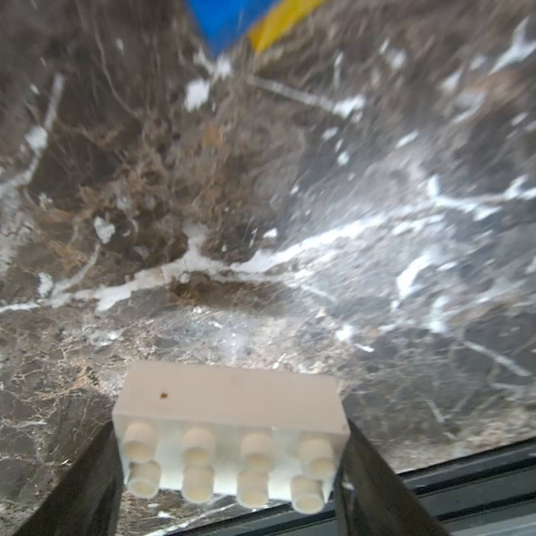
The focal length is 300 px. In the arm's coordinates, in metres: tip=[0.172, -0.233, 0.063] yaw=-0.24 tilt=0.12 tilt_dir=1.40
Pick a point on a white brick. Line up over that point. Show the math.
White brick: at (228, 406)
Where the gripper would land: (226, 438)
Gap right in the picture ≈ 0.001 m
Gap up in the picture ≈ 0.018 m
Picture right, in the arm's axes = (cos(yaw), sin(yaw)) = (cos(-0.24), sin(-0.24)) = (0.971, -0.238)
Picture up, in the arm's axes = (-sin(yaw), cos(yaw)) = (0.238, 0.971)
Move = gap right × picture right + gap up × picture up = 0.001 × (0.971, -0.238) + 0.018 × (0.238, 0.971) = (0.005, 0.017) m
Goal = tip + move = (0.172, -0.233) + (0.005, 0.017) = (0.177, -0.216) m
Distance to move = √(0.005² + 0.017²) = 0.018 m
Lined up before moving (within 0.02 m)? 0.018 < 0.02, so yes
